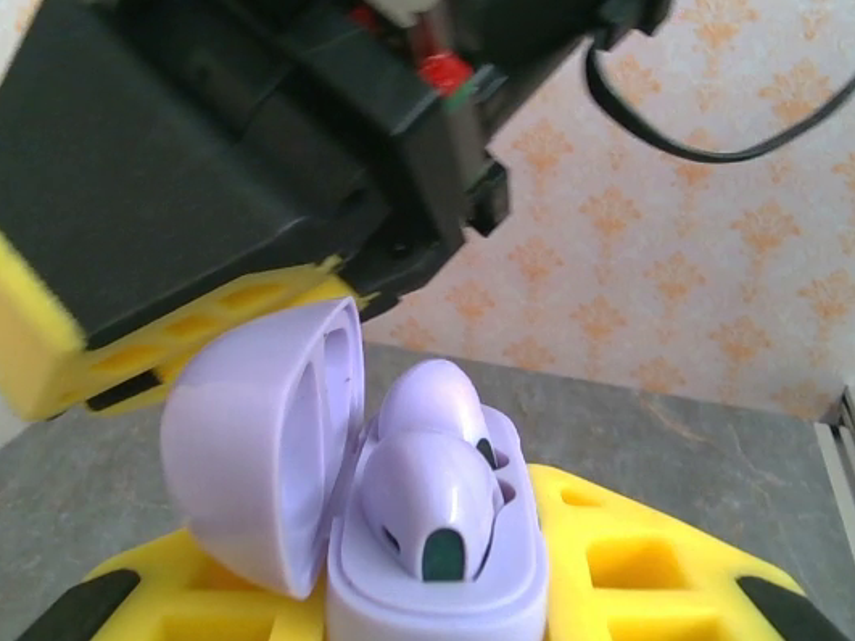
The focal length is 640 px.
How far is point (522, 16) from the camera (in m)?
0.104
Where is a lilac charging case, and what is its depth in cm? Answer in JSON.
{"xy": [269, 443], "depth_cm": 5.1}
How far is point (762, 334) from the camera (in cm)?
63.1
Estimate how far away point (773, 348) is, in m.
0.633
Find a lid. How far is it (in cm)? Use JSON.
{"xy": [263, 411], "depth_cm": 5.3}
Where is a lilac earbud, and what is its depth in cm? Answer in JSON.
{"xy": [430, 492], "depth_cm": 5.4}
